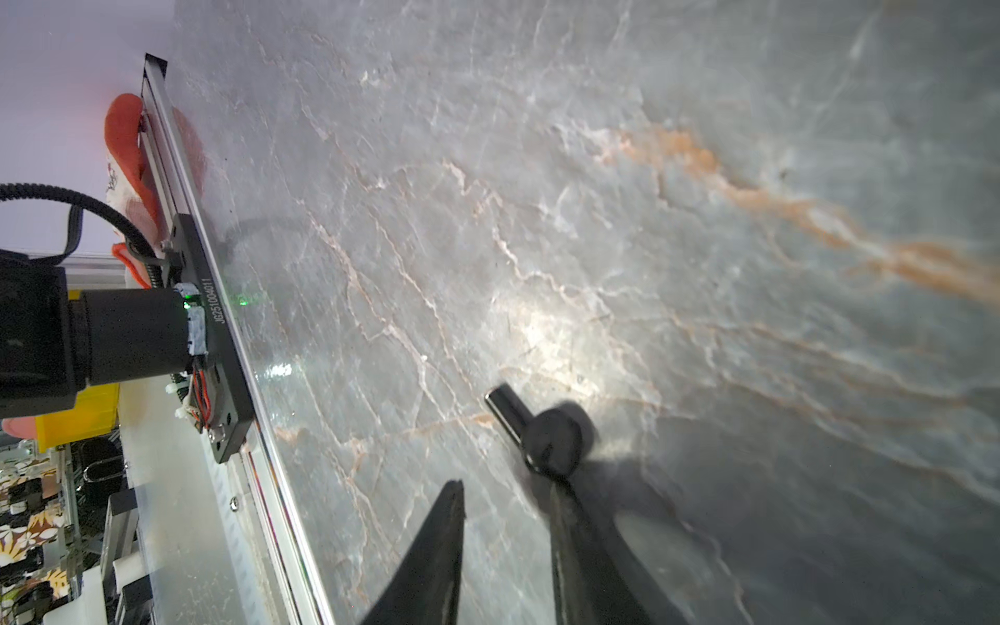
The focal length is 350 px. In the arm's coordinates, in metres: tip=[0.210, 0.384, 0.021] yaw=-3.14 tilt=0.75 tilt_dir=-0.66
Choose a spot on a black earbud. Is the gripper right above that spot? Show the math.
Black earbud: at (550, 438)
Where the gripper would land: (527, 485)
Gap right in the image ≈ 0.011 m
Gap up in the image ≈ 0.017 m
Image right, in the arm's axes = (cos(yaw), sin(yaw)) = (cos(-3.14), sin(-3.14)) = (-1.000, -0.002)
Image up, in the arm's axes = (-sin(yaw), cos(yaw)) = (0.002, -1.000)
Move = gap right × image right + gap up × image up = 0.011 × (-1.000, -0.002) + 0.017 × (0.002, -1.000) = (-0.011, -0.017) m
New position = tip + move = (0.210, 0.384) + (-0.011, -0.017) = (0.199, 0.367) m
Length of the move = √((-0.011)² + (-0.017)²) = 0.02025 m
Lined up (within 0.02 m)? 0.02025 ≥ 0.02, so no
